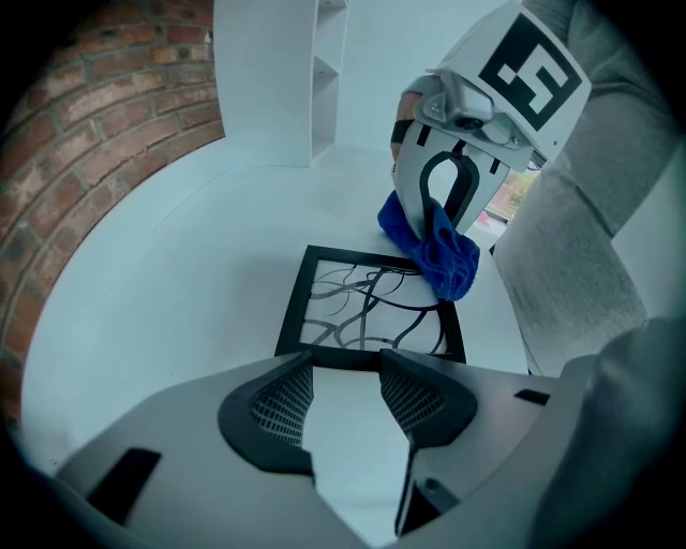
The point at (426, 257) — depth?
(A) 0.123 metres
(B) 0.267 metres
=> (A) 0.123 metres
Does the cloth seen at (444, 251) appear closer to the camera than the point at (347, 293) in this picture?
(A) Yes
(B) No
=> (A) Yes
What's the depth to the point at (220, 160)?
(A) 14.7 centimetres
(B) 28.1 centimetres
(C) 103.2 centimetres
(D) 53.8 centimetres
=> (B) 28.1 centimetres
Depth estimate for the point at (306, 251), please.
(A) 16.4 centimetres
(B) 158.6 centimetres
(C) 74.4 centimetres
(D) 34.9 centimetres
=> (A) 16.4 centimetres
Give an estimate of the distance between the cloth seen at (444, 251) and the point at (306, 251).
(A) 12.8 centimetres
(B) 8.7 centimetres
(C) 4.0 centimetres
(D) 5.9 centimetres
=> (A) 12.8 centimetres
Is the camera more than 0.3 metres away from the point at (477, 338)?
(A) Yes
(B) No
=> (B) No
